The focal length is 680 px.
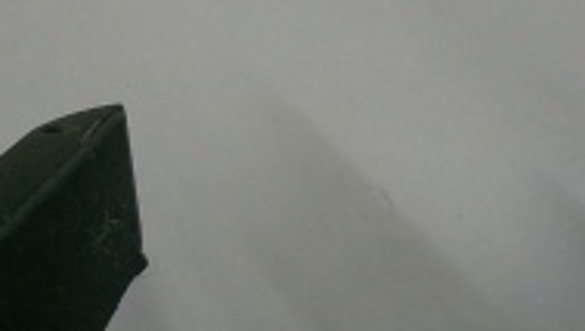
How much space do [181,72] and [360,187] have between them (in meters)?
0.05

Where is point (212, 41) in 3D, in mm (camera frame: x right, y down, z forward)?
(-18, -28, 153)

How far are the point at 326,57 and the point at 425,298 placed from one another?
0.184ft

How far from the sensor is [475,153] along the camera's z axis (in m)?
0.13

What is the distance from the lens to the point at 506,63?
0.13 meters

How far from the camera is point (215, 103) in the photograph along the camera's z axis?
146mm

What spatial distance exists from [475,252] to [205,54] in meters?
0.07

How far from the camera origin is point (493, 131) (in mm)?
128

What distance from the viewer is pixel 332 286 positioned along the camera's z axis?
0.12 m

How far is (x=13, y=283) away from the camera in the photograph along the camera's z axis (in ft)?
0.23

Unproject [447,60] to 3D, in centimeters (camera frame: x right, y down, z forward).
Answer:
(3.2, -2.2, 13.7)

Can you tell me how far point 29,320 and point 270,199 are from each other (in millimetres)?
64

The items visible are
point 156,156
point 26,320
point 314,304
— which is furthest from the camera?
point 156,156

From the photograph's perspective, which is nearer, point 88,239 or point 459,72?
point 88,239

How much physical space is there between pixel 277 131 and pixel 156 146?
2.6 centimetres

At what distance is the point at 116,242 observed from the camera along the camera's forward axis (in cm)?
9.7

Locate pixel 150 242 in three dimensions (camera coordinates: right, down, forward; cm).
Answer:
(-2.7, 1.5, 13.5)

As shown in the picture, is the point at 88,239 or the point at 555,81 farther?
the point at 555,81

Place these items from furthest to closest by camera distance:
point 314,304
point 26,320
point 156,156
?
point 156,156 → point 314,304 → point 26,320

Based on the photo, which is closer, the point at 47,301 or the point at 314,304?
the point at 47,301

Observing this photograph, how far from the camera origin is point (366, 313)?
4.70 inches

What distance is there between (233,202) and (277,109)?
0.071 ft

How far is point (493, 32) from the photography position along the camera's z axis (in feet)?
0.45
